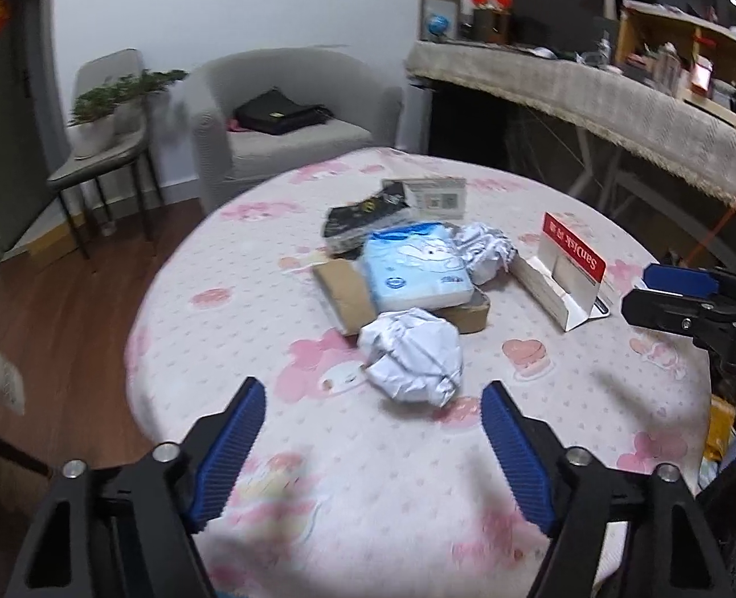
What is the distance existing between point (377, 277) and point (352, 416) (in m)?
0.079

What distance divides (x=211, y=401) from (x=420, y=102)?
162.1cm

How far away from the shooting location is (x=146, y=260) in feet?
3.761

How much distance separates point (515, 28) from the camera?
4.064 feet

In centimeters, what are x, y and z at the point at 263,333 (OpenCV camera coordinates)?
(-6.6, 2.2, 21.2)

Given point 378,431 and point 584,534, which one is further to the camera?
point 378,431

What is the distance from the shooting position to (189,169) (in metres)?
1.445

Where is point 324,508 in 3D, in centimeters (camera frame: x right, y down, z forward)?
(-1.9, 9.3, 13.4)

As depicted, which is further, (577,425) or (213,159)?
(213,159)

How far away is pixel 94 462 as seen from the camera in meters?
0.568

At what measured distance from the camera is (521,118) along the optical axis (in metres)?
1.448

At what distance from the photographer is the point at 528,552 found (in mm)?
113

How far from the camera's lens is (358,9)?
1209mm

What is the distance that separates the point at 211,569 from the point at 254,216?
0.295 meters

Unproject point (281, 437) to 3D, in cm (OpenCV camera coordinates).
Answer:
(-4.3, 6.9, 16.0)

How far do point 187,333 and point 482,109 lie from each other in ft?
5.539

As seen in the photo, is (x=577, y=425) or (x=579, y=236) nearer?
(x=577, y=425)

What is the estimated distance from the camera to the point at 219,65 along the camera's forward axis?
3.483 ft

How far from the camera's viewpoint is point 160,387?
0.176 meters

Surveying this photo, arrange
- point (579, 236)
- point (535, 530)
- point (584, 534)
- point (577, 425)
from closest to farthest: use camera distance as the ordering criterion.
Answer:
point (584, 534) < point (535, 530) < point (577, 425) < point (579, 236)

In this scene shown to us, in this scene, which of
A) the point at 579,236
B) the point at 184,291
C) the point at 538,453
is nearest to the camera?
the point at 538,453

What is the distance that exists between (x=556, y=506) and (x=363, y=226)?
0.220 m

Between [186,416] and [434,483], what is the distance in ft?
0.434
